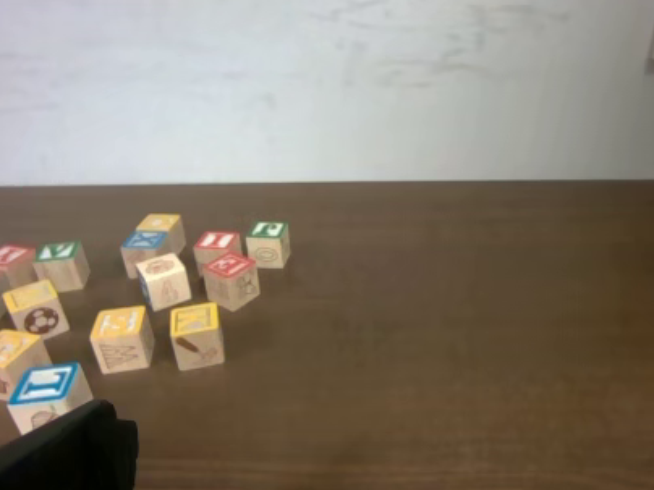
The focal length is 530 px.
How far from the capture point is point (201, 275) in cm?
46.0

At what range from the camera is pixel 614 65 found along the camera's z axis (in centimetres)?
55.0

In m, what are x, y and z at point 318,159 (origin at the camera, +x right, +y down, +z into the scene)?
(-0.009, -0.101, 0.623)

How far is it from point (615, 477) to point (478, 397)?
0.09 m

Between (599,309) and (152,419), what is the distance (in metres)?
0.33

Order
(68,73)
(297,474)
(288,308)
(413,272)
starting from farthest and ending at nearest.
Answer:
(68,73)
(413,272)
(288,308)
(297,474)

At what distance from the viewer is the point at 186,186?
636 millimetres

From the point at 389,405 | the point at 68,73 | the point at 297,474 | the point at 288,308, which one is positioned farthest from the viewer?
the point at 68,73

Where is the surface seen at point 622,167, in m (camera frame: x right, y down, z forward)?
(0.362, -0.095, 0.608)

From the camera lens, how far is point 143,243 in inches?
17.97

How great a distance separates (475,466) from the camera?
28.2 cm

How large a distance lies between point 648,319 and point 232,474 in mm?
320

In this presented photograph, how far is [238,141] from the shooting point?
61.8cm

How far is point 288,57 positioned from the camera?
0.57 m

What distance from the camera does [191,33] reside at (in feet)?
1.84

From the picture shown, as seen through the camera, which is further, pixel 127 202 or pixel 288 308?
pixel 127 202

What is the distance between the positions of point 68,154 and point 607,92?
2.042ft

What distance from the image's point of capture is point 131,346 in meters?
0.36

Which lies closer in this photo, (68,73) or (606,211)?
(606,211)

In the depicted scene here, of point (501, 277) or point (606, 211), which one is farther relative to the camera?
point (606, 211)

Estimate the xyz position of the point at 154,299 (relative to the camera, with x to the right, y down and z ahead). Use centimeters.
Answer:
(-13.1, 4.2, 42.0)

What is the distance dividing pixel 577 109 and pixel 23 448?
0.63 meters

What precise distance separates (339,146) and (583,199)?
28.7 centimetres
